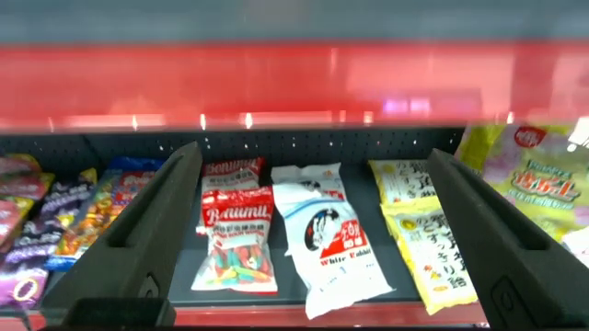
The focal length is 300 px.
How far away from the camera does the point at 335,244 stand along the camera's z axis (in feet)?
1.524

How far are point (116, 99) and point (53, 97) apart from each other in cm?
3.1

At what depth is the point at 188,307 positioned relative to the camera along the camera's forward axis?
44.1 centimetres

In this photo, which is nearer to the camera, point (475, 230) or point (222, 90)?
point (475, 230)

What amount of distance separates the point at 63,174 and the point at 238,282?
1.523 ft

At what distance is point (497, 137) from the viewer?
527 mm

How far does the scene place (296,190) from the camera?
50.1cm

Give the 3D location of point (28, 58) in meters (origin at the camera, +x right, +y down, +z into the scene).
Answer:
(-0.127, -0.054, 0.143)

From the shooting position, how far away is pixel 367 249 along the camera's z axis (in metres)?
0.470

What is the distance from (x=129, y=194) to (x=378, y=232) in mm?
449

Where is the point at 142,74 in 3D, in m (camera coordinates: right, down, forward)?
(-0.074, -0.047, 0.146)

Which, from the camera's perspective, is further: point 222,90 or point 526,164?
point 526,164

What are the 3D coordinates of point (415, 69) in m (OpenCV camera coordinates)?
(0.061, -0.050, 0.148)

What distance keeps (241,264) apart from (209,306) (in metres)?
0.075

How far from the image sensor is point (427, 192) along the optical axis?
57.3cm

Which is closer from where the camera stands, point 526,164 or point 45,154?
point 526,164

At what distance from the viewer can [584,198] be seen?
416 mm

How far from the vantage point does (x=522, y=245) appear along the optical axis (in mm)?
81

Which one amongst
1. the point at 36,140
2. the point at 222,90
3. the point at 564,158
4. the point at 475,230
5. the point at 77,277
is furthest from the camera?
the point at 36,140

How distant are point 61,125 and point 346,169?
1.767 feet

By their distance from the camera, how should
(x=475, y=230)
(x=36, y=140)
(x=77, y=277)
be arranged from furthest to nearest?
(x=36, y=140)
(x=475, y=230)
(x=77, y=277)

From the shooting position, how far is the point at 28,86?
0.147 m

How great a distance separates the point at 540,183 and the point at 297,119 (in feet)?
1.531
